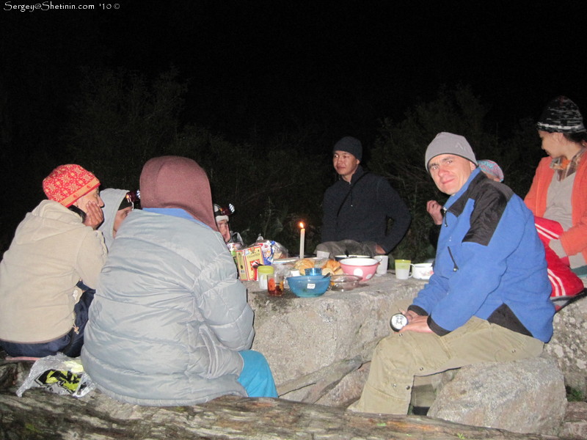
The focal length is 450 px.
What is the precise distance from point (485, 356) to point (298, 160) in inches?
287

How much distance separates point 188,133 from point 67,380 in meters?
6.55

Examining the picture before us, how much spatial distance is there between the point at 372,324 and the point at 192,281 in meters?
1.45

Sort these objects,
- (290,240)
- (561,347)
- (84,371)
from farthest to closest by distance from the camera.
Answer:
(290,240), (561,347), (84,371)

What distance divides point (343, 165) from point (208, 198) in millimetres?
2371

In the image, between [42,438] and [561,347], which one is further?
[561,347]

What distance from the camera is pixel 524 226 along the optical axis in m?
2.33

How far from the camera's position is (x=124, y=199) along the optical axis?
3648mm

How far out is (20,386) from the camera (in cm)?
253

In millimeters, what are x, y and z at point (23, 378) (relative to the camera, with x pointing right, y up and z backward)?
(-1557, -913, -2611)

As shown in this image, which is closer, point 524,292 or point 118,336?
point 118,336

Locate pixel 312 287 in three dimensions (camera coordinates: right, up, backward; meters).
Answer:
(0.12, -0.42, -2.80)

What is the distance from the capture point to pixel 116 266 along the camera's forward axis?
79.7 inches

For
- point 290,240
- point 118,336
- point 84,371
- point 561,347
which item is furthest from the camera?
point 290,240

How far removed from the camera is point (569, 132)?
3314mm

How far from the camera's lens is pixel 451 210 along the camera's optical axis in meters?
2.53

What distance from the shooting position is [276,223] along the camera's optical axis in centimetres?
750

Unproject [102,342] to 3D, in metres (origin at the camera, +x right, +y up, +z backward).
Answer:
(-0.86, -0.55, -2.03)

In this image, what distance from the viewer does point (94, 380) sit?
2.18 meters

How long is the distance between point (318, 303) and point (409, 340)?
63 cm

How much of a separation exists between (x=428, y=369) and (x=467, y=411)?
0.29 m

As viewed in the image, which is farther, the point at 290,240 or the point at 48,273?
the point at 290,240

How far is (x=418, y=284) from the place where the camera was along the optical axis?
3.24 meters
